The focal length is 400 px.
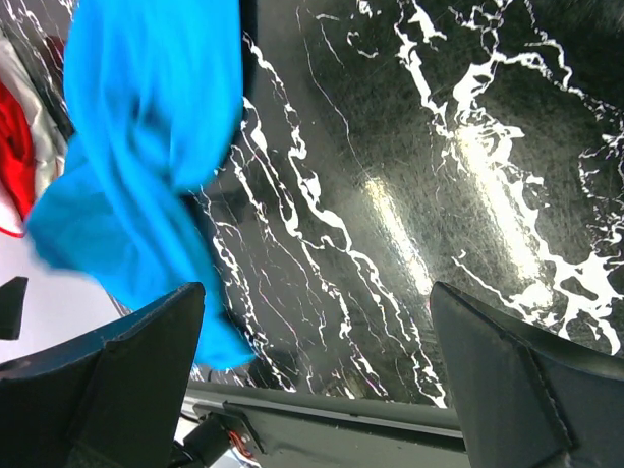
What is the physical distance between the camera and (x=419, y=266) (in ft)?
0.873

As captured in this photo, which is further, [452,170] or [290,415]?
[290,415]

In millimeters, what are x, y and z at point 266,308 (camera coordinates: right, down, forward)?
(-48, 80, 425)

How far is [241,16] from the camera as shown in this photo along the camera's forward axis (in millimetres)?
278

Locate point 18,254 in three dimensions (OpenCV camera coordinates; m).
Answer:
(-0.577, 0.041, 0.789)

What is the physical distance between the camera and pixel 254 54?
0.934 ft

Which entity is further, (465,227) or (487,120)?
(465,227)

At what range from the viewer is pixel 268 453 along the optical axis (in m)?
0.598

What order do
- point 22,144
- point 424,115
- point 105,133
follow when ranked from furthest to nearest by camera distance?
point 22,144 > point 105,133 > point 424,115

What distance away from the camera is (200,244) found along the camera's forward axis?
1.433 feet

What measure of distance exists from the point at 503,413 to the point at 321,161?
0.220m

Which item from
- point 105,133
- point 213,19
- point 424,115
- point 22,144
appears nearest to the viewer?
point 424,115

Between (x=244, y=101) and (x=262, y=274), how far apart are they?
6.68 inches

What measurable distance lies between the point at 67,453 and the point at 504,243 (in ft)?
0.707

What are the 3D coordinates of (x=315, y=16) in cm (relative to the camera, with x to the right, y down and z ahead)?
(0.2, -13.1, 24.0)

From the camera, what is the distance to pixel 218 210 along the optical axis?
1.328 ft

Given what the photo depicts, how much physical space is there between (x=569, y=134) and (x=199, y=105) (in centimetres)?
26.4

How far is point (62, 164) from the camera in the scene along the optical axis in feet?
2.038

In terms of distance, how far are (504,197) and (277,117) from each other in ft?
0.553

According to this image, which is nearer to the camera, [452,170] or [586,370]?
[586,370]

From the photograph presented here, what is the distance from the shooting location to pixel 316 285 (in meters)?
0.350

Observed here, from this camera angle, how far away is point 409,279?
0.277 m

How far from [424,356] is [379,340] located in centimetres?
4.1
